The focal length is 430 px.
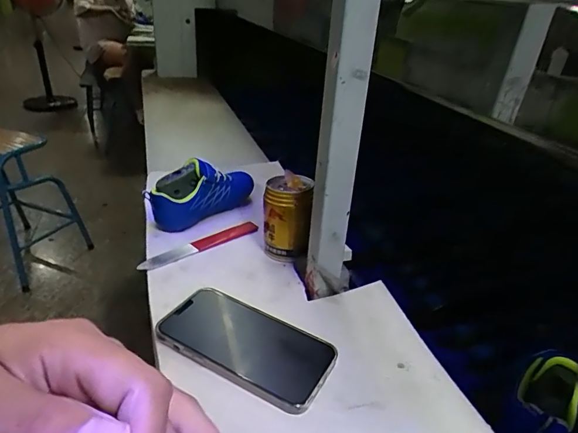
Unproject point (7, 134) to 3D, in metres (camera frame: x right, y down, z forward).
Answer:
(-0.983, -0.286, 1.507)

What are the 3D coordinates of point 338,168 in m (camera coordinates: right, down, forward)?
(0.047, -0.046, 0.411)

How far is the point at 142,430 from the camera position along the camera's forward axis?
158mm

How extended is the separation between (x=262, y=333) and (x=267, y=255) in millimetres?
128

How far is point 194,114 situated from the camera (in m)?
1.175

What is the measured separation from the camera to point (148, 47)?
233.6 cm

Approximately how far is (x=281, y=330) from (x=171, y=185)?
250 millimetres

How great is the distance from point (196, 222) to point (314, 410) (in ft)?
1.029

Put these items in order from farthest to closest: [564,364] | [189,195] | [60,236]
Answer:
[60,236] > [189,195] > [564,364]

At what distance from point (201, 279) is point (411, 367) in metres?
0.237

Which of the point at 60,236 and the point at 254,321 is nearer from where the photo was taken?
the point at 254,321

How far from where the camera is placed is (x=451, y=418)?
1.170 feet

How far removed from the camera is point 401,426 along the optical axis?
0.346 meters

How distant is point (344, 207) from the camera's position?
0.423m

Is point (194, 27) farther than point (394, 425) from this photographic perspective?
Yes

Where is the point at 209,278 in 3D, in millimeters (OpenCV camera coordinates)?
(-89, 69, 483)

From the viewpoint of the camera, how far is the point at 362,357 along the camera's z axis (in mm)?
404

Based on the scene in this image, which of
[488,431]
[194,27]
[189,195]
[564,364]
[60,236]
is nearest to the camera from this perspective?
[488,431]

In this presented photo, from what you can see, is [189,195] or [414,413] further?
[189,195]

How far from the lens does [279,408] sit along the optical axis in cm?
35.3

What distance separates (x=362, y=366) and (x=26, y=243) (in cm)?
182.1

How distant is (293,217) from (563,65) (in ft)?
2.982

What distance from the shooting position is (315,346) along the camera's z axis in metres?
0.407
